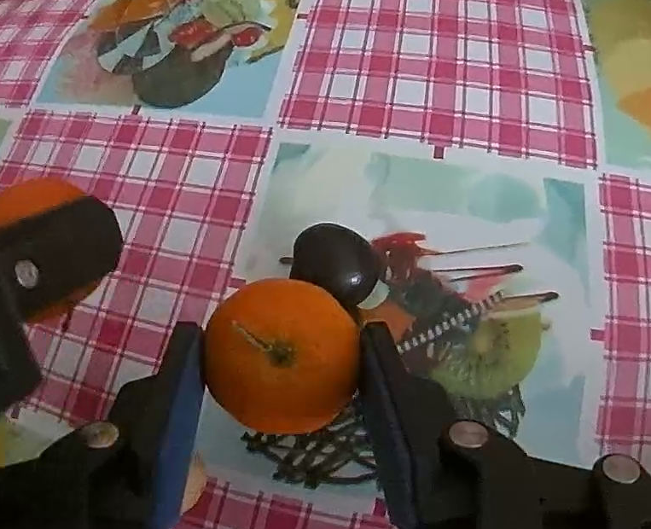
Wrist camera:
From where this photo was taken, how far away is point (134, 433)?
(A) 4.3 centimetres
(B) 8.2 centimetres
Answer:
B
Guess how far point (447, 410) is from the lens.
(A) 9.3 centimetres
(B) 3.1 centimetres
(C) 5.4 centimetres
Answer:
A
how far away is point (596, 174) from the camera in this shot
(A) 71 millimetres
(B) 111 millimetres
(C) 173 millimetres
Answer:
C
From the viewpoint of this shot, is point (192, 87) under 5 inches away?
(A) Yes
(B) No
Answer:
B
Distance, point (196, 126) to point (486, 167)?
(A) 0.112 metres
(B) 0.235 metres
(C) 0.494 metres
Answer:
A
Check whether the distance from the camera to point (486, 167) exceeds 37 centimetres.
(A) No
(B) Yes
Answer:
A
